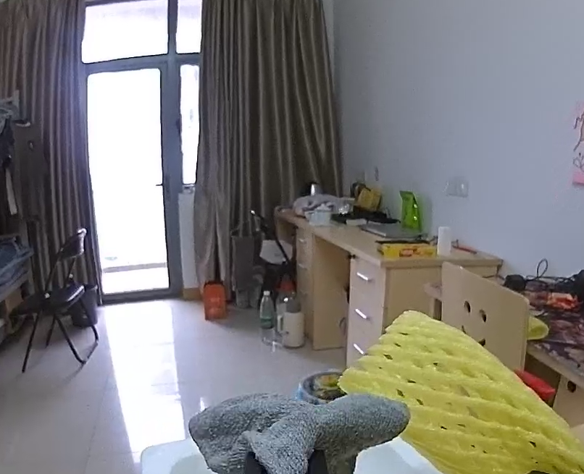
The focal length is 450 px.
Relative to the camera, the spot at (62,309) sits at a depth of 2.384 metres.
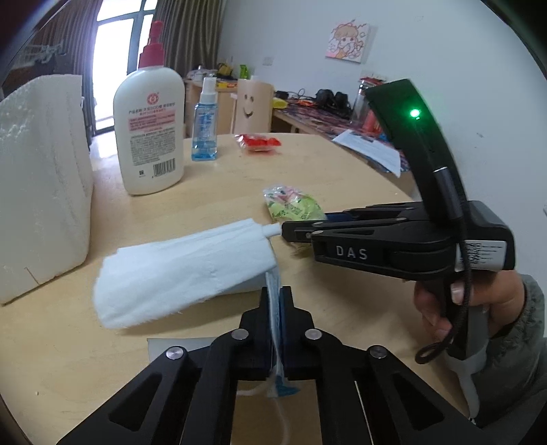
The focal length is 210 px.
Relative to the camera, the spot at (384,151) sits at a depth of 0.581 metres.
